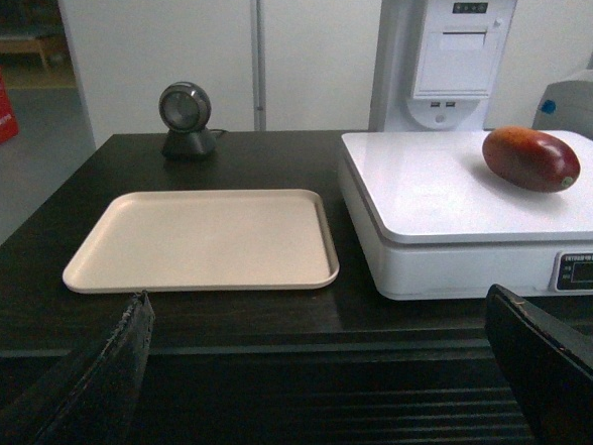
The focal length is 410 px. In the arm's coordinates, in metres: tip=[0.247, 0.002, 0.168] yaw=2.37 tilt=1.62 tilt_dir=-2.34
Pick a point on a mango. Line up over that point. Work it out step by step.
Mango: pixel (531, 159)
Where the gripper would land: below the image
Gap right in the image ≈ 0.245 m
Gap up in the image ≈ 0.305 m
Image right, in the arm's axes = (cos(yaw), sin(yaw)) = (cos(2.37), sin(2.37)) = (-0.717, 0.697)
Image up, in the arm's axes = (-sin(yaw), cos(yaw)) = (-0.697, -0.717)
Move = gap right × image right + gap up × image up = 0.245 × (-0.717, 0.697) + 0.305 × (-0.697, -0.717) = (-0.388, -0.048) m
Goal = tip + move = (0.247, 0.002) + (-0.388, -0.048) = (-0.141, -0.046) m
Distance to move = √((-0.388)² + (-0.048)²) = 0.391 m
Lined up before moving (within 0.02 m)? 0.391 ≥ 0.02, so no
